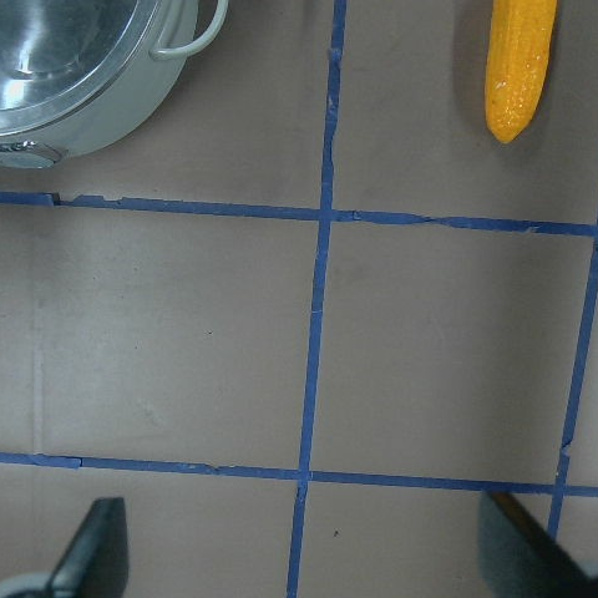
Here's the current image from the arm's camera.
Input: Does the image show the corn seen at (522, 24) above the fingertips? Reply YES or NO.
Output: YES
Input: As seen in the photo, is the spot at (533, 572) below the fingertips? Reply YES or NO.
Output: YES
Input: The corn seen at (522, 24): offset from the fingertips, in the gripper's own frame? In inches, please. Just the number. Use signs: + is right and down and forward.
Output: 7.3, -9.1, 11.7
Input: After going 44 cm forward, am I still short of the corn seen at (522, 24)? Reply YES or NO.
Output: NO
